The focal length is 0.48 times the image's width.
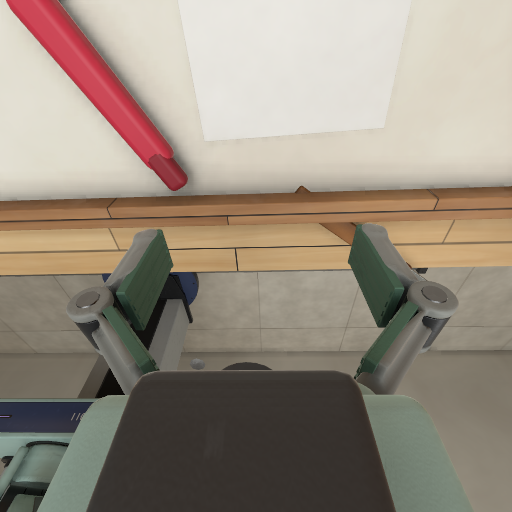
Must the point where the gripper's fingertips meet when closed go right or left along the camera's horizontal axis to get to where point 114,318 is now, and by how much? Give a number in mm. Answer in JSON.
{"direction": "left", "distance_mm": 50}

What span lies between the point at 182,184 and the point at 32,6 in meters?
0.176

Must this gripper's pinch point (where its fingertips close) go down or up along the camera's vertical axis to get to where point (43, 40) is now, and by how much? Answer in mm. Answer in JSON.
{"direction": "up", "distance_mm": 178}

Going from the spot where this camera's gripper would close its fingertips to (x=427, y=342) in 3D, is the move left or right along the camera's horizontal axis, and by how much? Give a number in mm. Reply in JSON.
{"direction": "right", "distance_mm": 61}

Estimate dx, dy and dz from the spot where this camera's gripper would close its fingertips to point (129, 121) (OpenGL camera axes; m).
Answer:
(-0.129, 0.129, -0.122)

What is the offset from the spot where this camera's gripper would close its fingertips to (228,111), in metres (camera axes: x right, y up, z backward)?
(-0.031, 0.148, -0.137)

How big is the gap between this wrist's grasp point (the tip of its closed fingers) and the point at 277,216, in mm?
192

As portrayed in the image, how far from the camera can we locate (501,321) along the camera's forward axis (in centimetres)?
172.0

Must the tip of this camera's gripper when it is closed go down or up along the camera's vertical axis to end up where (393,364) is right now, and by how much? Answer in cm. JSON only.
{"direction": "down", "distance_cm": 3.8}

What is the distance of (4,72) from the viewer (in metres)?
0.256

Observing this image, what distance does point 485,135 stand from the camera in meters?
0.286

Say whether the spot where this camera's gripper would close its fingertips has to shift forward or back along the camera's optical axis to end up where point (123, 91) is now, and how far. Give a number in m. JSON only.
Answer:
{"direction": "forward", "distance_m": 0.114}

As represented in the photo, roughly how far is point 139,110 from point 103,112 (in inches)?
1.32

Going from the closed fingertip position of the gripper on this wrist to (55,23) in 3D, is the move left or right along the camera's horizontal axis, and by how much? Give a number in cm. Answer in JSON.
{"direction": "left", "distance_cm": 16.8}

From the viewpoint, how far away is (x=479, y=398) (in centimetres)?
168.4

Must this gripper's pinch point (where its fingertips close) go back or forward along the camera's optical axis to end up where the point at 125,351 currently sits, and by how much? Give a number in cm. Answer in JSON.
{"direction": "back", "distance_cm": 5.9}

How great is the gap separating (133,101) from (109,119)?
3.0 centimetres

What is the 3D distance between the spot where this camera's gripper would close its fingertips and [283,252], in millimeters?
273

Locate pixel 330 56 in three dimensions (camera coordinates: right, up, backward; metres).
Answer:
(0.070, 0.188, -0.243)

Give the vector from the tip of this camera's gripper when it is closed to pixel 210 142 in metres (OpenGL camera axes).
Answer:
(-0.054, 0.125, -0.159)
